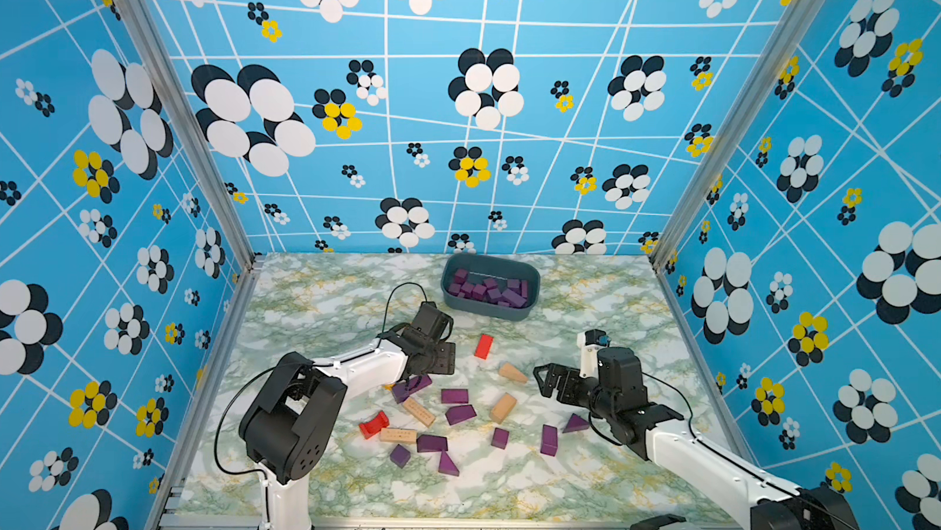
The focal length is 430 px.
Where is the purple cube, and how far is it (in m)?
(501, 437), 0.880 m
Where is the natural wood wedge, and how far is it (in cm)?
(508, 370), 97.7 cm
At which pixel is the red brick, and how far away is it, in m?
(484, 344), 1.044 m
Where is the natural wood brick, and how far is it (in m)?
(505, 405), 0.929 m
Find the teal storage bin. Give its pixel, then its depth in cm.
(494, 288), 112.3 cm
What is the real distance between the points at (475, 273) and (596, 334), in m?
0.457
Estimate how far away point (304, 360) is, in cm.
54.1
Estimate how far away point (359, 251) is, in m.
1.244
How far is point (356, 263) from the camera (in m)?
1.226
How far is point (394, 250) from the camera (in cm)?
125.8
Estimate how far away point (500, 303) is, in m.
1.095
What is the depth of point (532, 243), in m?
1.242
